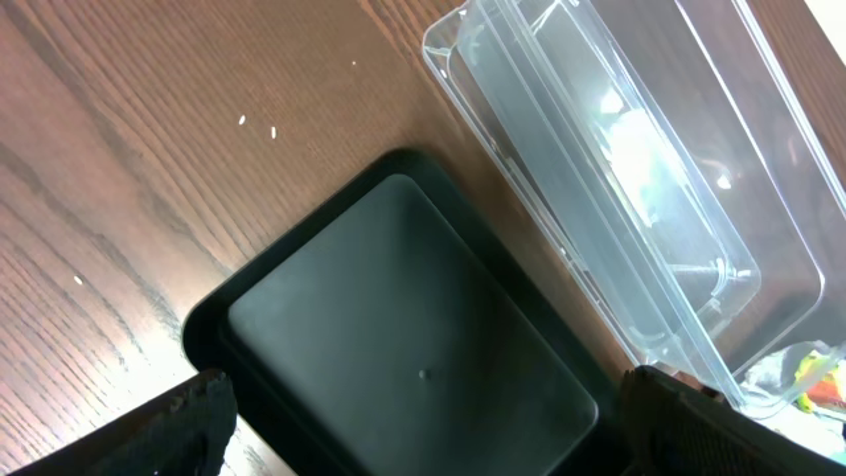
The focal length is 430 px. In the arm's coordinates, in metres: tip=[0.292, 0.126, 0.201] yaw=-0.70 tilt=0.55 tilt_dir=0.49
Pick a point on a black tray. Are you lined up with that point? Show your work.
Black tray: pixel (401, 356)
Spot straight below the gripper: (356, 303)
Offset right in the picture ≈ 0.032 m
Offset up in the picture ≈ -0.037 m
Picture right, in the arm's axes = (cos(yaw), sin(yaw)) = (cos(-0.70), sin(-0.70)) = (0.765, -0.644)
Picture up, in the arm's axes = (-sin(yaw), cos(yaw)) = (0.644, 0.765)
Move = offset right × picture right + offset up × picture up = 0.032 × (0.765, -0.644) + (-0.037) × (0.644, 0.765) = (0.001, -0.049) m
Goal = tip + move = (0.292, 0.126) + (0.001, -0.049) = (0.293, 0.077) m
Distance to move = √(0.001² + (-0.049)²) = 0.049 m
Lined up (within 0.02 m)? 0.049 ≥ 0.02, so no
